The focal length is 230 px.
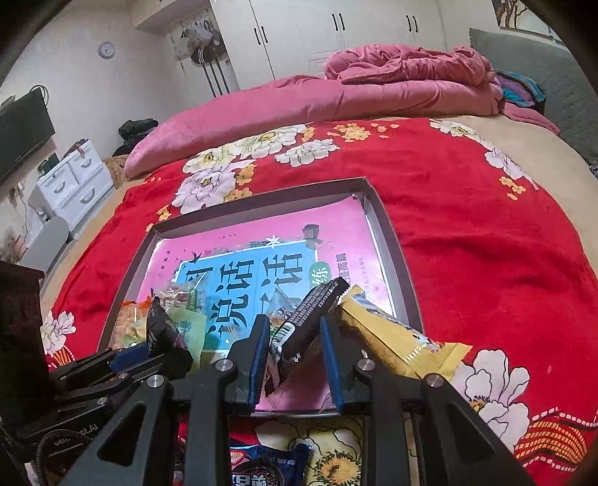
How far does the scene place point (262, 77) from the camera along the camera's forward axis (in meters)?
2.001

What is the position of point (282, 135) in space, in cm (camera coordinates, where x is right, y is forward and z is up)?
(-3.4, 45.3, 23.0)

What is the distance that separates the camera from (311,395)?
132 mm

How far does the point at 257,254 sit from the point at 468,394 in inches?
9.05

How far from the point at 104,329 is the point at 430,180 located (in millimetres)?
429

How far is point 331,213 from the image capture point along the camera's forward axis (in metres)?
0.255

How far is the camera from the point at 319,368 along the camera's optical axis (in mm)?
145

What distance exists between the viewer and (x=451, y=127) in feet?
1.171

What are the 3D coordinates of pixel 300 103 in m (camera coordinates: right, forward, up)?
(0.006, 0.529, 0.370)

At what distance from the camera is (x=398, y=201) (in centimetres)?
24.5

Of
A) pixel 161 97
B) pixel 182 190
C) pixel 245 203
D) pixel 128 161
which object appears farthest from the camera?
pixel 161 97

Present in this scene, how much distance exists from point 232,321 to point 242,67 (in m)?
2.668

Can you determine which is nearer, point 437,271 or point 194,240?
point 437,271

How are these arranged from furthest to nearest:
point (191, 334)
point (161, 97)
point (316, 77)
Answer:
point (161, 97) > point (316, 77) > point (191, 334)

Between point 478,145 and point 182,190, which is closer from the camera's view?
point 478,145

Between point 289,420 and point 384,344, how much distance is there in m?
0.086

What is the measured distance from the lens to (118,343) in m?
0.161

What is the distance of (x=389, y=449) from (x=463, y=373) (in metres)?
0.119

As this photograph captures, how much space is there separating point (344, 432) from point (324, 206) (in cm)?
22.6

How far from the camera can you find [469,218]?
0.197m

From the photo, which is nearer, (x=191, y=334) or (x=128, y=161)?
(x=191, y=334)

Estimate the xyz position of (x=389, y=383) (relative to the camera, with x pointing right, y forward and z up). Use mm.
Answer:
(31, 63, -47)

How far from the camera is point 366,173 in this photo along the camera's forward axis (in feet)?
0.950
